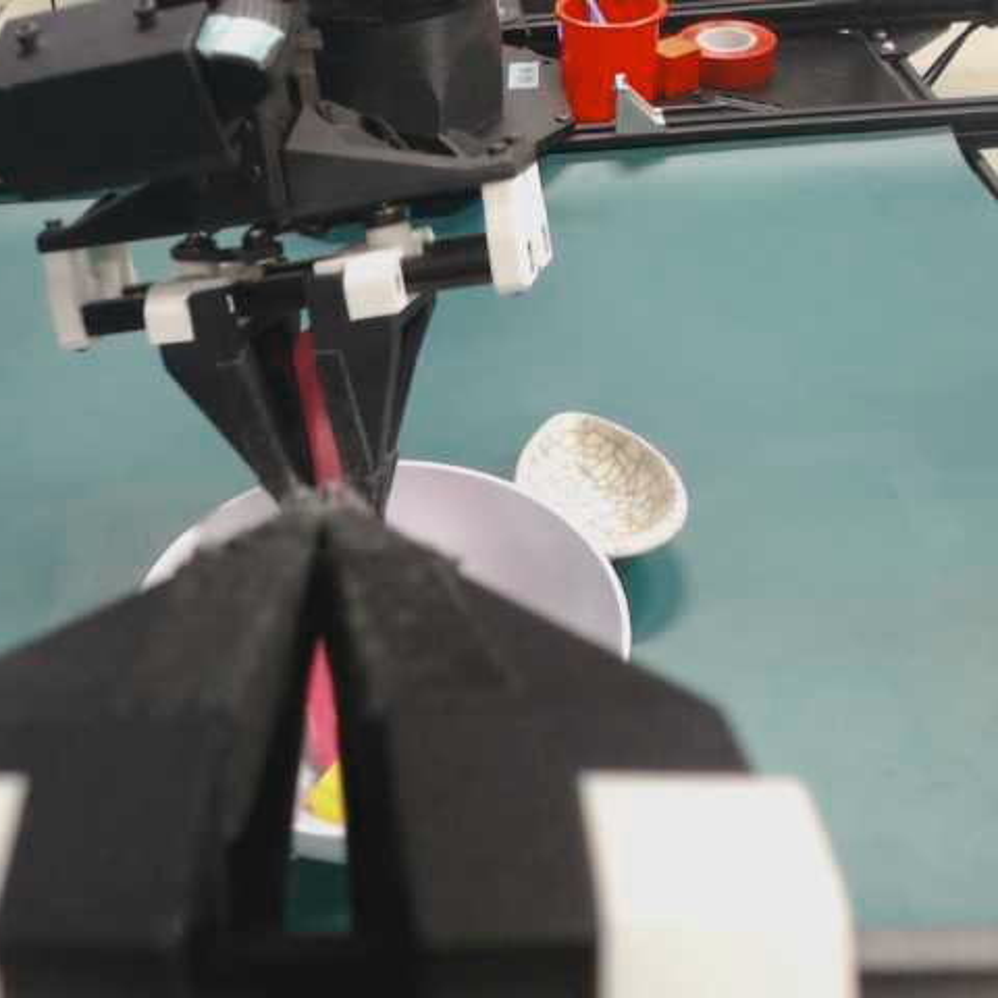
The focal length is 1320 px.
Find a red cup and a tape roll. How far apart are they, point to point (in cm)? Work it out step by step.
Red cup: pixel (608, 50), depth ~ 72.6 cm
Tape roll: pixel (728, 42), depth ~ 78.5 cm
Difference across the image ~ 8.9 cm
Depth difference = 78.5 - 72.6 = 5.9 cm
Straight-line distance = sqrt(difference across the image**2 + depth difference**2) = sqrt(8.9**2 + 5.9**2) = 10.7 cm
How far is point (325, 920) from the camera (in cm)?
39.0
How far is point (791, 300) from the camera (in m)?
0.601
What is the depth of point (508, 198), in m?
0.308
